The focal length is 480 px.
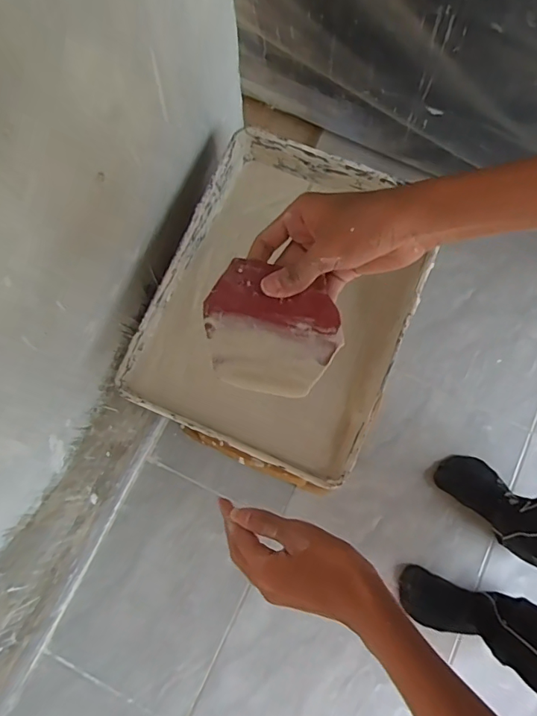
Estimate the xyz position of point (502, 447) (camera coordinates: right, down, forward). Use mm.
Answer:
(478, 184, 985)

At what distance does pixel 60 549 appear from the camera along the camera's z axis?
2.483ft

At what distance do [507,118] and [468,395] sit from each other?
523mm

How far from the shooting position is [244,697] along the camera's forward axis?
2.861 ft

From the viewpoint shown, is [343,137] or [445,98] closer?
[445,98]

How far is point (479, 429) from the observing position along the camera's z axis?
0.991 m

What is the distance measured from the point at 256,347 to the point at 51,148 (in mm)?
214

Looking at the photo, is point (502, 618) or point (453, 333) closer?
point (502, 618)

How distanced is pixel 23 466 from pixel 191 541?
50.7 centimetres

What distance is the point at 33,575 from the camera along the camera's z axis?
28.01 inches

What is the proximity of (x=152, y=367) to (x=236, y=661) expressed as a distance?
64.6cm

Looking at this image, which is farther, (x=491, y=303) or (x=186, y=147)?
(x=491, y=303)

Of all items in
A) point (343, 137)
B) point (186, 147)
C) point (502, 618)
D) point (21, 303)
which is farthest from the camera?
point (343, 137)

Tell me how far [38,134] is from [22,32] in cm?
6.1

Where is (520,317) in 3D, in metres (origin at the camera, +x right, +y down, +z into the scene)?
(0.557, -0.090, 1.063)

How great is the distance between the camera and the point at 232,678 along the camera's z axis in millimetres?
875

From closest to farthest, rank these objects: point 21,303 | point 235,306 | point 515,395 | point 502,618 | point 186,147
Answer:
1. point 235,306
2. point 21,303
3. point 186,147
4. point 502,618
5. point 515,395

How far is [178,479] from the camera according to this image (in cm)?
98.3

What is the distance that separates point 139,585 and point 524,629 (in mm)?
688

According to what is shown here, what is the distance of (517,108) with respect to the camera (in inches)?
30.73

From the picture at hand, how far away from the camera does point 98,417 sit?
67.7 cm

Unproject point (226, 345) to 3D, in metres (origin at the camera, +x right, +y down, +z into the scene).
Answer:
(-0.030, -0.009, 0.342)

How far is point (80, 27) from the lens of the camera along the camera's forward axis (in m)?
0.341
